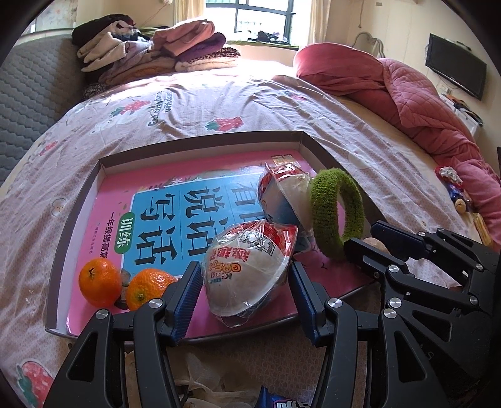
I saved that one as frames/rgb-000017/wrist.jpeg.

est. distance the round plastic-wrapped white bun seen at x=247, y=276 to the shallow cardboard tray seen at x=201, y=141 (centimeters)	20.5
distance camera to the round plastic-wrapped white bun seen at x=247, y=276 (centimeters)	9.2
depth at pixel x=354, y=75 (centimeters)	51.3
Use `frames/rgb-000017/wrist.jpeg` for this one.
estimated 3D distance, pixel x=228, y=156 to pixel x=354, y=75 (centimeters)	68.5
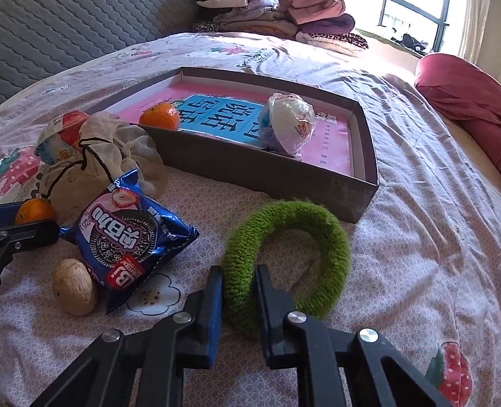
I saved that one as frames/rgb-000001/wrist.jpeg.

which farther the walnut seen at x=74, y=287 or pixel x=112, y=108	pixel x=112, y=108
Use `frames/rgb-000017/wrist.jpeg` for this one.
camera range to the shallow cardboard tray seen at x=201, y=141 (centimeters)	23.9
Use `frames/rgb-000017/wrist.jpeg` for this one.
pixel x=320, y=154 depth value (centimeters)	23.7
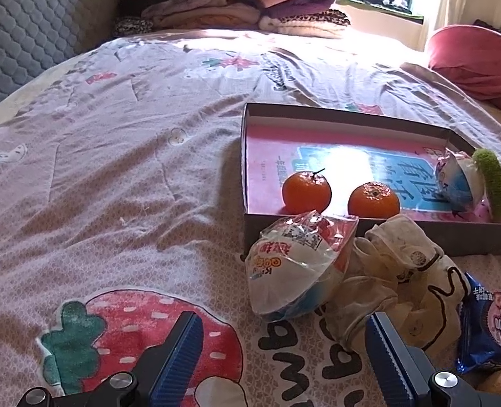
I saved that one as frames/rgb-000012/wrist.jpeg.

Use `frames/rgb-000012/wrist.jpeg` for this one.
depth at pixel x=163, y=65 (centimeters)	59.0
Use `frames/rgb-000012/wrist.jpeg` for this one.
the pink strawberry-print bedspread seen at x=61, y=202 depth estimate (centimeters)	24.4
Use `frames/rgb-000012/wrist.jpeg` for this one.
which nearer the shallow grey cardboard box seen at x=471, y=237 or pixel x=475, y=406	pixel x=475, y=406
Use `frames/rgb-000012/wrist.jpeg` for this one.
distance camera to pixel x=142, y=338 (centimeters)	15.2
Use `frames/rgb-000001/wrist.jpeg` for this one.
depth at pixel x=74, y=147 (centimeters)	16.1
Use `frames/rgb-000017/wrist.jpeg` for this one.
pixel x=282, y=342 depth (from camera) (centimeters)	11.1
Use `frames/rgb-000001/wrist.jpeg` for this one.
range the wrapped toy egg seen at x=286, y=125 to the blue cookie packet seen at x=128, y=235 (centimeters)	14.3
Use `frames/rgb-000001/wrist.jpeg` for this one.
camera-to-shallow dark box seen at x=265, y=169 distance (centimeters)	16.6
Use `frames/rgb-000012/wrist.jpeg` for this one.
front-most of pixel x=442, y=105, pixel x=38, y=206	pixel x=38, y=206
